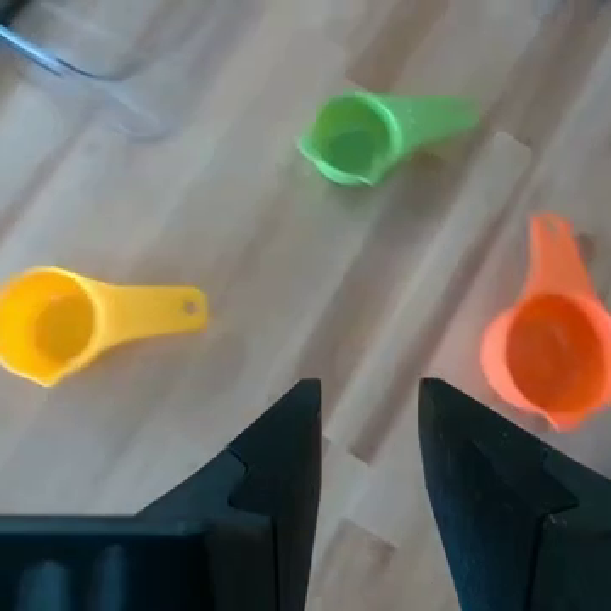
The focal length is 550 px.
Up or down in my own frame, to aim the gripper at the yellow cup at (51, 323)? down
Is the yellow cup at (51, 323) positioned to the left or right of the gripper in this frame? left
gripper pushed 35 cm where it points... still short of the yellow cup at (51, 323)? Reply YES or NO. NO
